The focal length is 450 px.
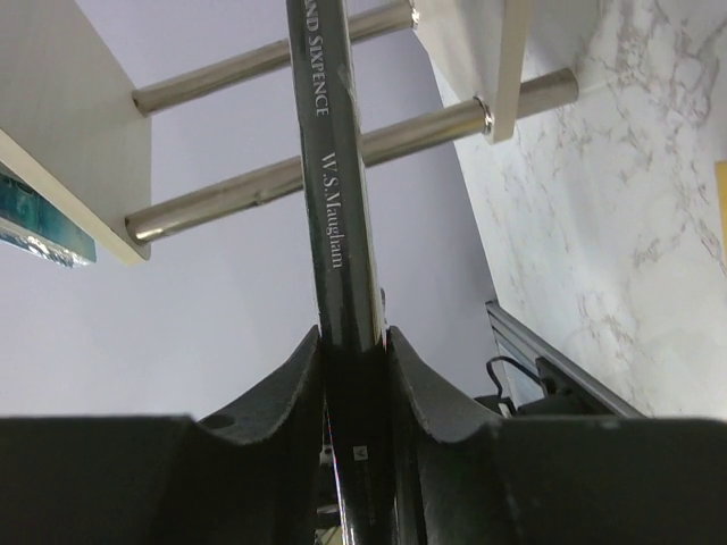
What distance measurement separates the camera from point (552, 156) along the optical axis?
1.235 feet

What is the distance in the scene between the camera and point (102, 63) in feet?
1.174

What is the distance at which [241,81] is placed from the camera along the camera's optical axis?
0.409 m

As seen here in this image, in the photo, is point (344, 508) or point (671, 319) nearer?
point (344, 508)

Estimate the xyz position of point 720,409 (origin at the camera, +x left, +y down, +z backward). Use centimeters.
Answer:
(-22.5, 8.5, -27.5)

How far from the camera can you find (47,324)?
745mm

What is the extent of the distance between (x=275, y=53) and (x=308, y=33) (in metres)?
0.313

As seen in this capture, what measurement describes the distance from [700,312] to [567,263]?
0.519 feet

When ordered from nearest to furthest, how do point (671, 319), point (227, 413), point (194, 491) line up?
point (194, 491) < point (227, 413) < point (671, 319)

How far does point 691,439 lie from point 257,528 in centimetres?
5.5

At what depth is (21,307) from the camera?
737mm

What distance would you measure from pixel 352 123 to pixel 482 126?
8.60 inches

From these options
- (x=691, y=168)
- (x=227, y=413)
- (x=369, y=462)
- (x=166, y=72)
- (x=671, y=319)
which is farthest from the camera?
(x=166, y=72)

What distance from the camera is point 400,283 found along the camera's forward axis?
770mm

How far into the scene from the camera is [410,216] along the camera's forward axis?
2.456 feet

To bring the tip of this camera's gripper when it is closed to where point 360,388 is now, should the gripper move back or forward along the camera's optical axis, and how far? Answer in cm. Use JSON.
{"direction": "back", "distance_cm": 2.3}

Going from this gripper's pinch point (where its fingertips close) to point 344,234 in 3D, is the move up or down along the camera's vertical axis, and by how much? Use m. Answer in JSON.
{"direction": "up", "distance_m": 0.032}

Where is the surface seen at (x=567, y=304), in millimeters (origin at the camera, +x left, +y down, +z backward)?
(-210, 32, -450)

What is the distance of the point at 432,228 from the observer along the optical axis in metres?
0.755

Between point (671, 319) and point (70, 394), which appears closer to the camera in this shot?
point (671, 319)

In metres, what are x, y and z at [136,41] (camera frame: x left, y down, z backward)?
(0.345, -0.357, -0.673)

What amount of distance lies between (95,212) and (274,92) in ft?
1.612

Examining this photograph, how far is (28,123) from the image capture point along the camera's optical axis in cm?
24.0

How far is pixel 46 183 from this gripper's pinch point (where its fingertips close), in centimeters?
21.7

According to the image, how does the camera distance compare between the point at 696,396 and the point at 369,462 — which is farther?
the point at 696,396

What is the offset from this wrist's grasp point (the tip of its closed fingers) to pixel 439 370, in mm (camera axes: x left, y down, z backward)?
(-143, 156, -657)

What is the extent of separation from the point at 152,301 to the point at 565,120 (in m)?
0.675
